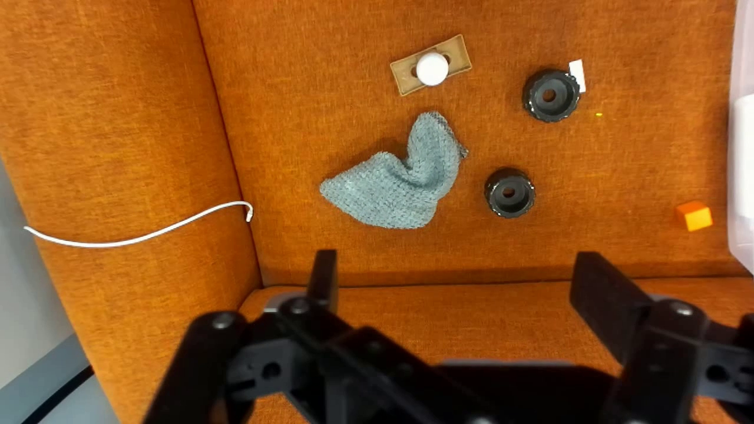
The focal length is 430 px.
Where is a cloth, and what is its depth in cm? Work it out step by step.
Location: (406, 197)
Endpoints: (353, 217), (459, 144)
Span in the image = sqrt((459 - 353)^2 + (217 - 144)^2) = 129 px
Physical span: about 16.3 cm
Distance = focal length * physical span / span in the image = 430 * 16.3 / 129 = 54.3 cm
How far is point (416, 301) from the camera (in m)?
0.602
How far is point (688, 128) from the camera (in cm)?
52.0
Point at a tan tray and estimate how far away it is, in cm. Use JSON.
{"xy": [459, 54], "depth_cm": 51.8}
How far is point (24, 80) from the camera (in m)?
0.431
